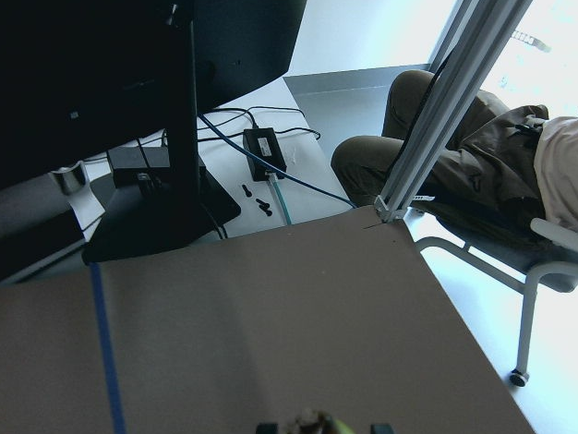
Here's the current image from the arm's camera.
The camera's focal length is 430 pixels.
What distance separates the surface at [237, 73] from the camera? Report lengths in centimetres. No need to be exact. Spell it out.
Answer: fifty-six centimetres
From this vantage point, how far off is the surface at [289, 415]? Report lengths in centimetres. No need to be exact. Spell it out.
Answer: forty-three centimetres
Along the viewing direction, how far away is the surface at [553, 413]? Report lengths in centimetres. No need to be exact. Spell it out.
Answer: one hundred twenty-seven centimetres
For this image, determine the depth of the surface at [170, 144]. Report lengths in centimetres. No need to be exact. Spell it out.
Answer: forty-nine centimetres
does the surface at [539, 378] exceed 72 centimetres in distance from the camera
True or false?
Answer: true
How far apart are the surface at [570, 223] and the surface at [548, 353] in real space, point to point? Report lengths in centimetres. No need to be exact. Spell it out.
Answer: seventy centimetres
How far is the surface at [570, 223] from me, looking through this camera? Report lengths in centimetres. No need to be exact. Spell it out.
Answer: ninety-one centimetres
